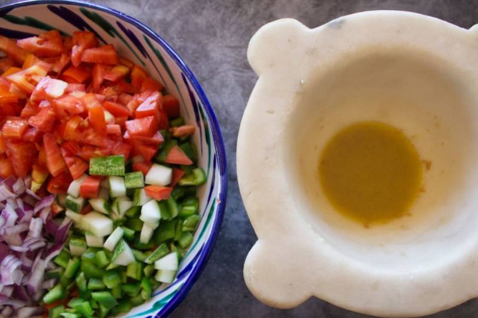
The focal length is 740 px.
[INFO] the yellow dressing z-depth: 43.3 cm
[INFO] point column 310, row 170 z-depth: 43.3 cm
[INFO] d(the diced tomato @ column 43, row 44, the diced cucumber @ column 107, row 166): 8.3 cm
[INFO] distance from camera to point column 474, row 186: 39.2 cm
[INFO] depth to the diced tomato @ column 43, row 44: 42.8 cm
